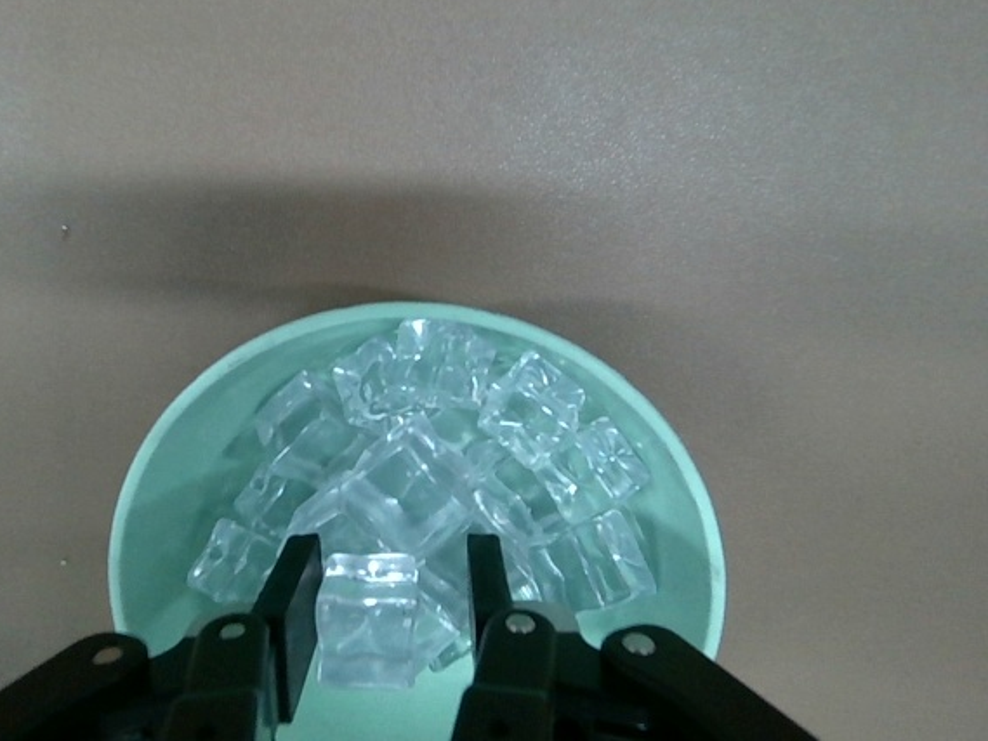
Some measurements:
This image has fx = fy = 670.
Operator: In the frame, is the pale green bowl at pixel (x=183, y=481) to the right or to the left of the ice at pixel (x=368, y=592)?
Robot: Left.
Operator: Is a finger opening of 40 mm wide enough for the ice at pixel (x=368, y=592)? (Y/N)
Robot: Y.
